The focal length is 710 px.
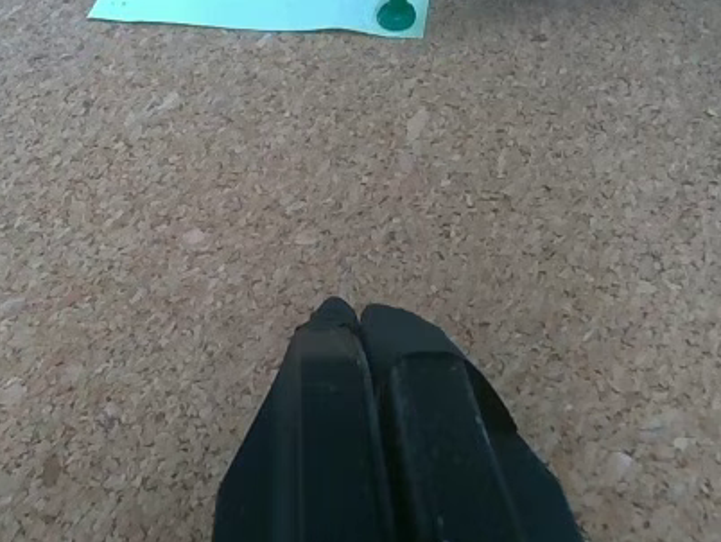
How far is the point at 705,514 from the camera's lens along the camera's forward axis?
3.61 inches

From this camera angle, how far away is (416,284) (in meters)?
0.112

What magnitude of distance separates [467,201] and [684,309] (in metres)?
0.037

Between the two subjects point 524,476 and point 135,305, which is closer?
point 524,476

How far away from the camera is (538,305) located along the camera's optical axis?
0.359ft

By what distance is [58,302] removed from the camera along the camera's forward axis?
0.366 feet

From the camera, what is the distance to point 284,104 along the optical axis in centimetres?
13.7

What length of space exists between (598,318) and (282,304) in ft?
0.156

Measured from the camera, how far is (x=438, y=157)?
128 millimetres

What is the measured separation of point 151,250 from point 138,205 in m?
0.011

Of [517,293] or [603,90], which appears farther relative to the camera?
[603,90]

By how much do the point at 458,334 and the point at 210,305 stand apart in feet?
0.127

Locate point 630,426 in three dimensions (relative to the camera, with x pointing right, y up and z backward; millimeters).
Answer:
(36, -21, -98)

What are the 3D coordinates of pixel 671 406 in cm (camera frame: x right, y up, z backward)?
(4.2, -1.9, -10.0)

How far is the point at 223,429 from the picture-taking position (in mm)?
99

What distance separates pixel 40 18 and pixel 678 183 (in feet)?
0.457

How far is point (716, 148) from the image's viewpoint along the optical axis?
0.128m

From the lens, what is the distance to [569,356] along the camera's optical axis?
105 mm

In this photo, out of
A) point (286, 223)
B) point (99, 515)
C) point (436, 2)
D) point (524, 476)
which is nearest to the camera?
point (524, 476)

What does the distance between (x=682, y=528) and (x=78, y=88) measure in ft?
0.432

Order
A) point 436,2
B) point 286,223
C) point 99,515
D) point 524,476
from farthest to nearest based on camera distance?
point 436,2, point 286,223, point 99,515, point 524,476

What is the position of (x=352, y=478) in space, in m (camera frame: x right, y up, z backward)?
(-0.001, -0.018, -0.062)

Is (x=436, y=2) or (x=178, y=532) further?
(x=436, y=2)
